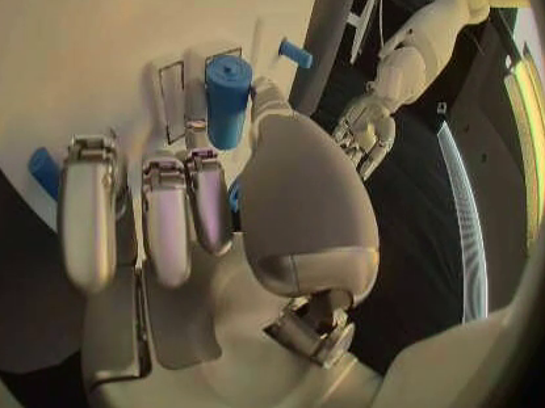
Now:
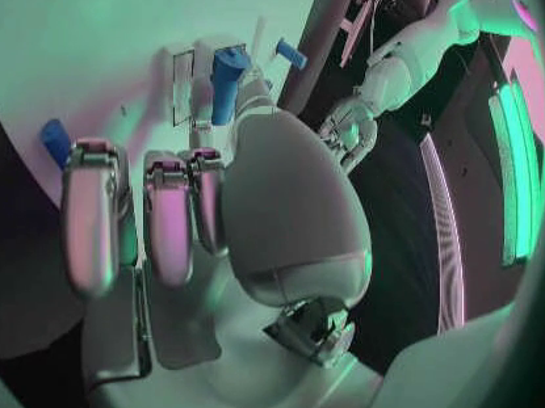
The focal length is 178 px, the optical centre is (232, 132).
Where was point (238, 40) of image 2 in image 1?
[232, 44]
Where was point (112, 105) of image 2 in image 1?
[101, 127]
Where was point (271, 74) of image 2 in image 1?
[276, 77]
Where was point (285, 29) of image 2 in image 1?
[287, 29]
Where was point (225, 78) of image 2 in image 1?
[219, 87]
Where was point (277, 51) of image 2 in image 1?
[280, 53]
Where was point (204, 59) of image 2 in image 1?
[195, 70]
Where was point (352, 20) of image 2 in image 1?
[359, 13]
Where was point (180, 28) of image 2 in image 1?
[167, 39]
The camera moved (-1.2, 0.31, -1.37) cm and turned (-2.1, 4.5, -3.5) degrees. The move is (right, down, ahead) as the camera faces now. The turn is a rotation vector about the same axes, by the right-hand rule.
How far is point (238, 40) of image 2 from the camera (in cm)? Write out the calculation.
Match in image 1: (232, 44)
Lens distortion: too large to triangulate
Depth by eye ≈ 17.5 cm
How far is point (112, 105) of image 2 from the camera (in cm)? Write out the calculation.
Match in image 1: (101, 127)
Lens distortion: too large to triangulate
Depth by eye ≈ 10.6 cm
